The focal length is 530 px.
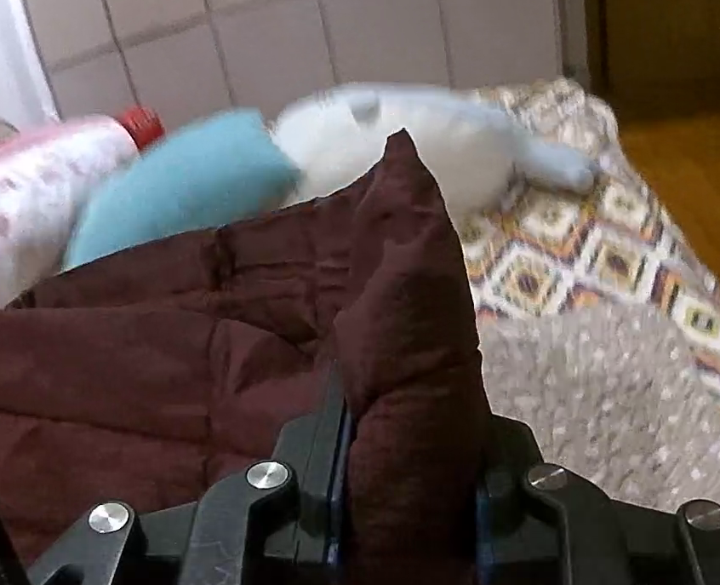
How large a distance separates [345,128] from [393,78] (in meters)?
1.24

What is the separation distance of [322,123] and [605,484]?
0.59 metres

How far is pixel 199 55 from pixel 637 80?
2.10 m

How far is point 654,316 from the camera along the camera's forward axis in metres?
0.50

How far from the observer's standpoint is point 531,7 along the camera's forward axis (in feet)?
5.20

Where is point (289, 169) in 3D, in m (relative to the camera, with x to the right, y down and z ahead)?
(-0.097, -0.166, 0.694)

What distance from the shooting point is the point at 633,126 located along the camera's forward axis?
1.94 m

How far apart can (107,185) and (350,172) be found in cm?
43.9

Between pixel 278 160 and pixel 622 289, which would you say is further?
pixel 278 160

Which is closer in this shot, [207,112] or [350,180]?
[350,180]

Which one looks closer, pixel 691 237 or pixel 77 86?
pixel 691 237

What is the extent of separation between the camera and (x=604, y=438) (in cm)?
41.2

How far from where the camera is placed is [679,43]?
2.07 meters

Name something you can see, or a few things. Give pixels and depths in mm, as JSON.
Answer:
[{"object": "patterned cover", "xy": [587, 248], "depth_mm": 622}]

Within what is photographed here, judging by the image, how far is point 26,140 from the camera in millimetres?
1068

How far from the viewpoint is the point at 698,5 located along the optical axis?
1.93 metres

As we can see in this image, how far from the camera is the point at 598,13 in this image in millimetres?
2052

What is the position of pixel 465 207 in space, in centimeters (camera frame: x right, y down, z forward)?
(14.9, -11.9, 71.7)
